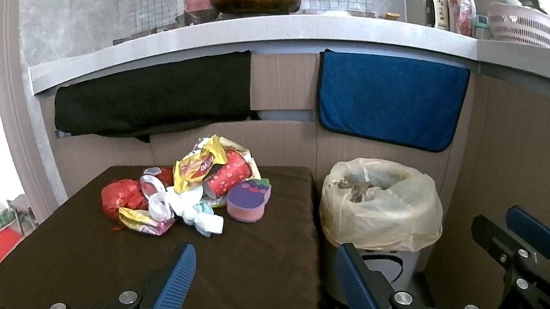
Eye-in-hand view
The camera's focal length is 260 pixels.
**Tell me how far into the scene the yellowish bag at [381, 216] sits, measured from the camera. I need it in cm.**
39.0 centimetres

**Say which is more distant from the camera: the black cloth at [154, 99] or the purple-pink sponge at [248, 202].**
The black cloth

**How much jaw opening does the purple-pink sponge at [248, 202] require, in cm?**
7.1 centimetres

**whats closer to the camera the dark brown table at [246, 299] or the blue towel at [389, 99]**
The dark brown table

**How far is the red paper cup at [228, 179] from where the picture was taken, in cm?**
45.7 centimetres

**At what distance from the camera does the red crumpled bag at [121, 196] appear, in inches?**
16.6 inches

